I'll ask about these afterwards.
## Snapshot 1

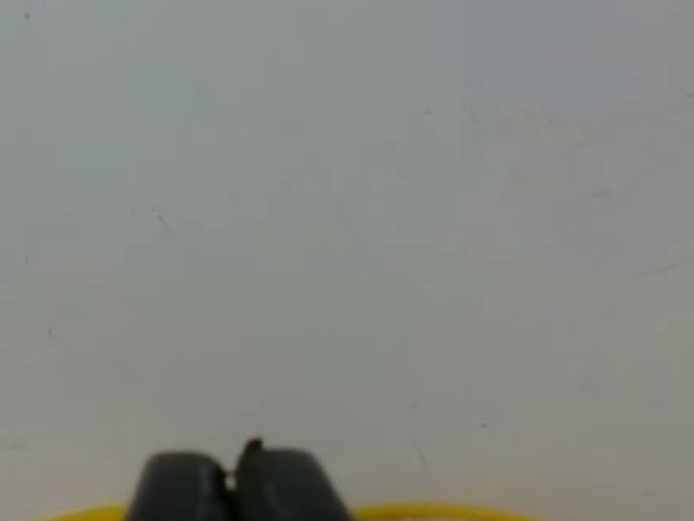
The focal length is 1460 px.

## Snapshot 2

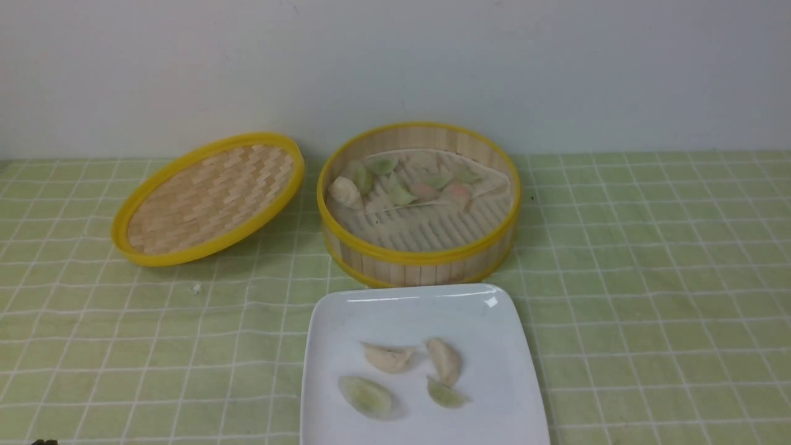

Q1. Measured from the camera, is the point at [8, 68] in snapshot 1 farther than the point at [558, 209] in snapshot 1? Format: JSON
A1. {"value": true}

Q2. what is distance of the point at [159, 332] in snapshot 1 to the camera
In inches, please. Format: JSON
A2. {"value_in": 33.2}

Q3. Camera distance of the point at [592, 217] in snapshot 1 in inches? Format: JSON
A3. {"value_in": 27.8}

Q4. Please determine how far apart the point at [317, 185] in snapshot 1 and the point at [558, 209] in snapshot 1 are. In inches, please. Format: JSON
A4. {"value_in": 5.0}

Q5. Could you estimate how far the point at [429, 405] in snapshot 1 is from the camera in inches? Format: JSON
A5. {"value_in": 30.8}

